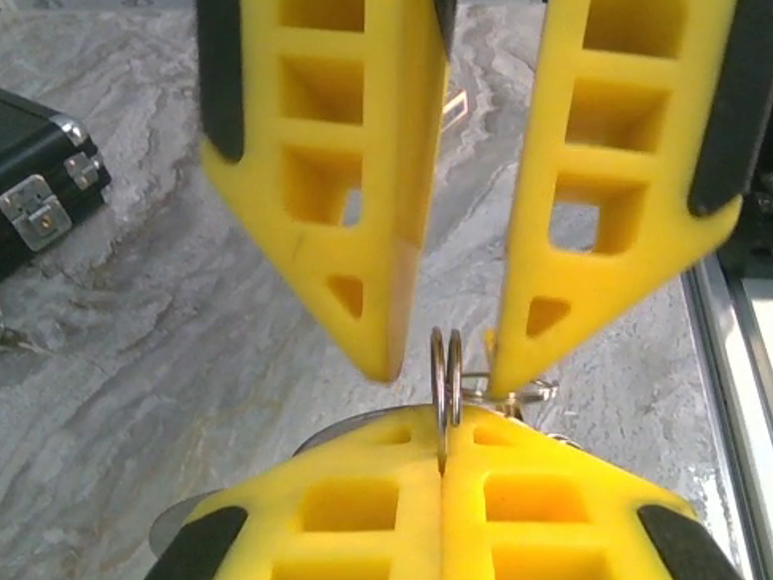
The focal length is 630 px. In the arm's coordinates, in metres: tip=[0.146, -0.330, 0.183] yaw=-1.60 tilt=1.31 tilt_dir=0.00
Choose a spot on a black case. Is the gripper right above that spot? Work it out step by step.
Black case: at (10, 172)
Going straight down, the gripper lands: below the image
Gap right in the image ≈ -0.242 m
Gap up in the image ≈ 0.217 m
Image right, in the arm's axes = (cos(yaw), sin(yaw)) = (cos(-1.60), sin(-1.60)) = (-0.029, -1.000)
Image up, in the arm's axes = (-sin(yaw), cos(yaw)) = (1.000, -0.029)
Move = gap right × image right + gap up × image up = -0.242 × (-0.029, -1.000) + 0.217 × (1.000, -0.029) = (0.224, 0.236) m
Goal = tip + move = (0.146, -0.330) + (0.224, 0.236) = (0.370, -0.094) m
Length of the move = √(0.224² + 0.236²) = 0.325 m
Lined up (within 0.02 m)? 0.325 ≥ 0.02, so no
